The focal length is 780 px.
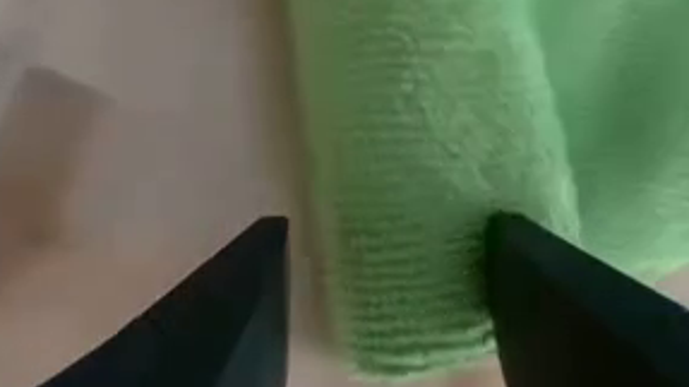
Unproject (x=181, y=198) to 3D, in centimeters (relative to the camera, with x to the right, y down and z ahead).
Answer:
(-2.7, 0.1, 12.7)

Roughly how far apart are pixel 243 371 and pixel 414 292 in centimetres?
4.3

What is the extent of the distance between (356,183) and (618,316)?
0.161 feet

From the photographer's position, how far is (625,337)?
7.2cm

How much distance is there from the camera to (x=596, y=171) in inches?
5.95

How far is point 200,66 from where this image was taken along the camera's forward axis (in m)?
0.13

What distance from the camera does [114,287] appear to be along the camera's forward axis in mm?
122

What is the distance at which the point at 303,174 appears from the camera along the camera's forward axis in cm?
13.6

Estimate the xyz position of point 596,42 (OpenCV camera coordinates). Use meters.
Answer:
(0.050, -0.030, 0.156)

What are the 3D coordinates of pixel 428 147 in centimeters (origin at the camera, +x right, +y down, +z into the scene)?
(1.2, -0.7, 11.5)

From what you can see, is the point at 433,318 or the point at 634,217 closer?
the point at 433,318

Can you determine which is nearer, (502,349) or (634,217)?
(502,349)

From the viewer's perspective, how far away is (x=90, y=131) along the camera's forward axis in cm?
12.3

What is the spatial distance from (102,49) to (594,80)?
94 millimetres

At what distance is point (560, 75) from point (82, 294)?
96 mm

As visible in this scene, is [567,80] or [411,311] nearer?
[411,311]

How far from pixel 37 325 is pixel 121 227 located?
0.062 ft

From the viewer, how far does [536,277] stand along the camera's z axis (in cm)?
8.8

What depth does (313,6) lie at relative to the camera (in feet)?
0.40

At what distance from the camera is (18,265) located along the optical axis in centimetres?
11.7
